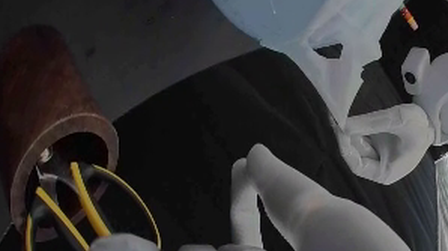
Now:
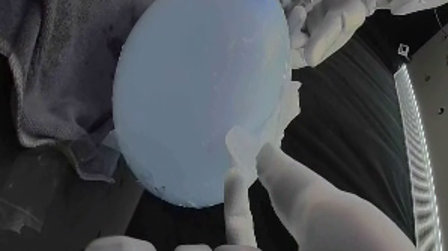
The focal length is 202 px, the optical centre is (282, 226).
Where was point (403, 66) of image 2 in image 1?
[446, 155]
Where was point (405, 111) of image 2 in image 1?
[442, 200]
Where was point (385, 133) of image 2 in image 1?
[422, 212]
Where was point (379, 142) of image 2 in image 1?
[416, 217]
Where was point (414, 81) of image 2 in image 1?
out of view
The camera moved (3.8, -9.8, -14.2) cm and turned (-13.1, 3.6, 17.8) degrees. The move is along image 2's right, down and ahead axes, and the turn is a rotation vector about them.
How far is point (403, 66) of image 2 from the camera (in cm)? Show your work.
Same point in image 1: (446, 155)
Lens distortion: too large to triangulate
Estimated depth ≈ 191.0 cm
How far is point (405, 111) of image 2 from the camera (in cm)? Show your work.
Same point in image 1: (442, 200)
Lens distortion: too large to triangulate
Estimated depth ≈ 179.7 cm
